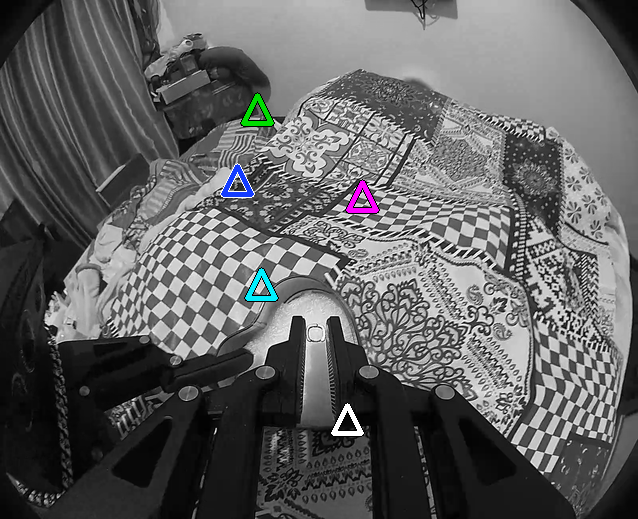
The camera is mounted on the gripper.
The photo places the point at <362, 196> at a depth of 30.1 cm.
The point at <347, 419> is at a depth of 6.5 cm.
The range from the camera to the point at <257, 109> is 146.7 cm.
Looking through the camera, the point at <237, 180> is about 31.3 cm away.
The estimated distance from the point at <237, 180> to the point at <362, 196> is 16.7 cm.
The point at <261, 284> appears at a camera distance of 20.2 cm.
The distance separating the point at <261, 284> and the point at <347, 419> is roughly 14.9 cm.
